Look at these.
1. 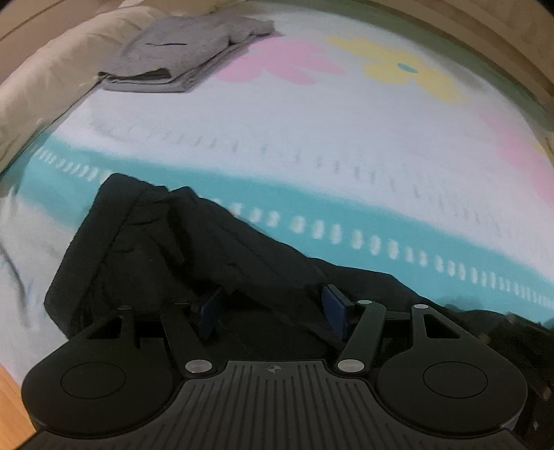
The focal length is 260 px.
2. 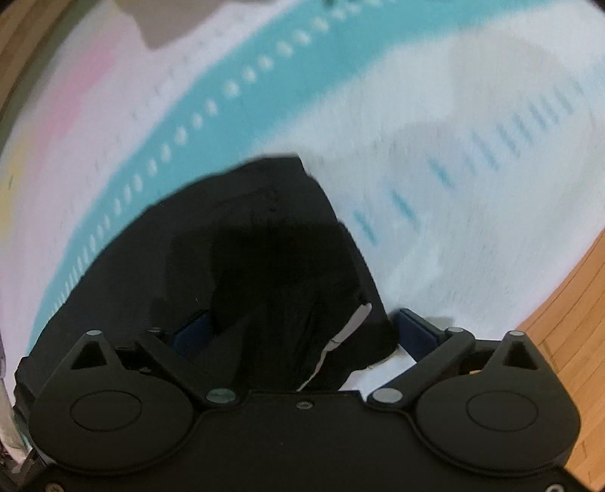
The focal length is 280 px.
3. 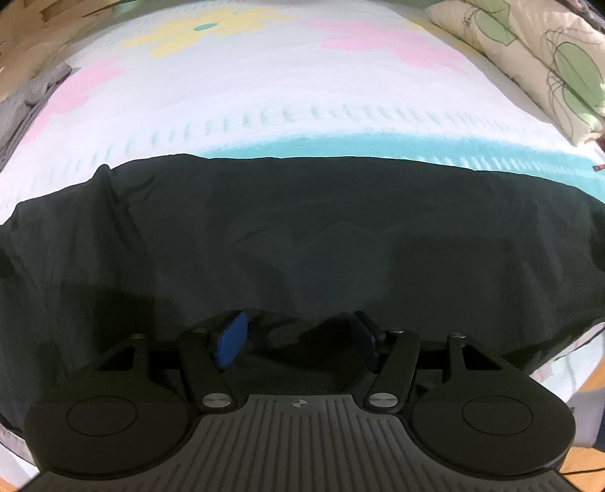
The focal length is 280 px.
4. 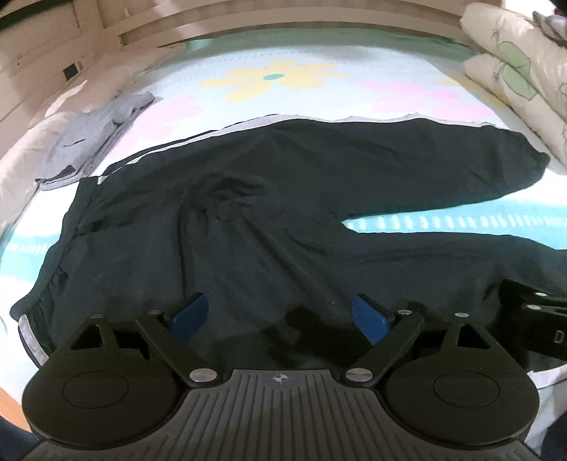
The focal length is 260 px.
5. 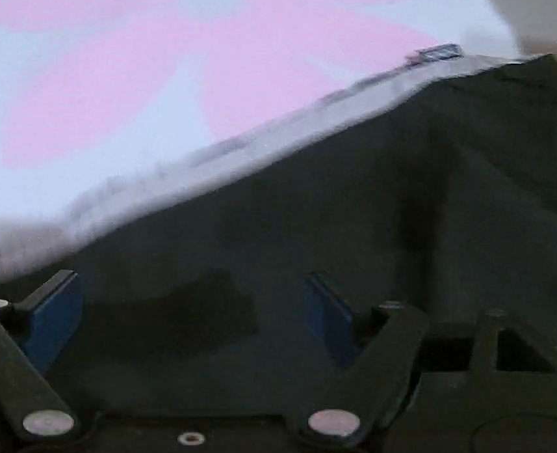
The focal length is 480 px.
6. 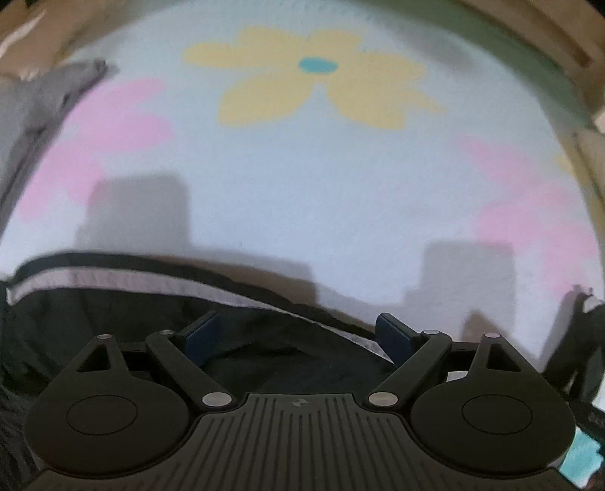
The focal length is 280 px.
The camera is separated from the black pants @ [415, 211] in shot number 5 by 19 cm.
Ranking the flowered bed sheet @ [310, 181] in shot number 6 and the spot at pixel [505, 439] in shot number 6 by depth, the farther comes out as the flowered bed sheet @ [310, 181] in shot number 6.
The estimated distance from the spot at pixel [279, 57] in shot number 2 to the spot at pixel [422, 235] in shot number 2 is 17 cm.
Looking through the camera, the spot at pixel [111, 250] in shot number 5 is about 19 cm away.
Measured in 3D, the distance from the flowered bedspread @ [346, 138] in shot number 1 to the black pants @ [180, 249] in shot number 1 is 23 cm.
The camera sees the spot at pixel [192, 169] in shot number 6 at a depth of 20 cm.
